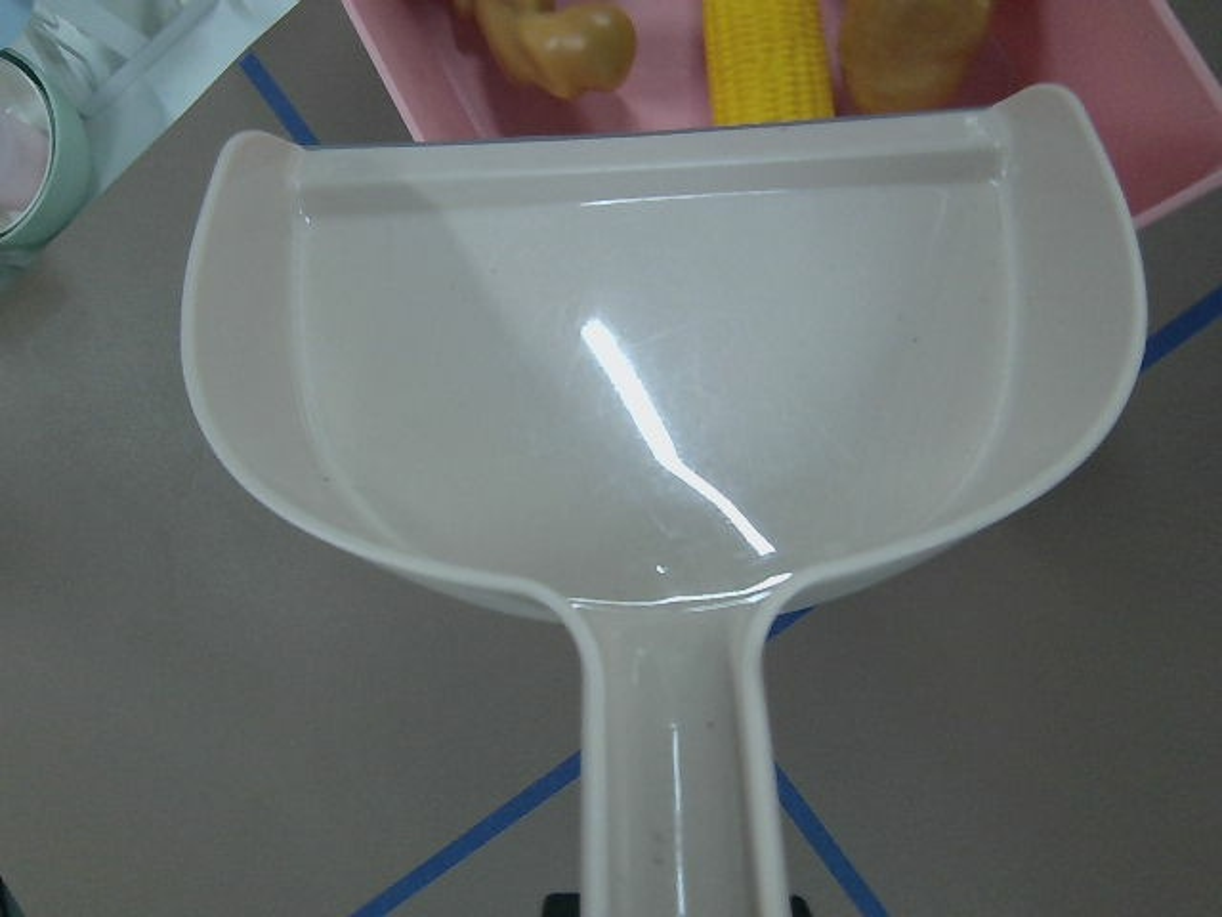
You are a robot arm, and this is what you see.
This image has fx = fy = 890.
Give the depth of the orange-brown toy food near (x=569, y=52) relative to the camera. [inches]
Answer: 15.3 inches
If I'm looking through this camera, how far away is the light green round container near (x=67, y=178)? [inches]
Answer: 21.0 inches
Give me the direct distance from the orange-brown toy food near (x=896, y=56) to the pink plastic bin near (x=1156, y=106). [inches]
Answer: 4.1 inches
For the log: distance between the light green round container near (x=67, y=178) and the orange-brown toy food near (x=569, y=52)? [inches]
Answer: 13.5 inches
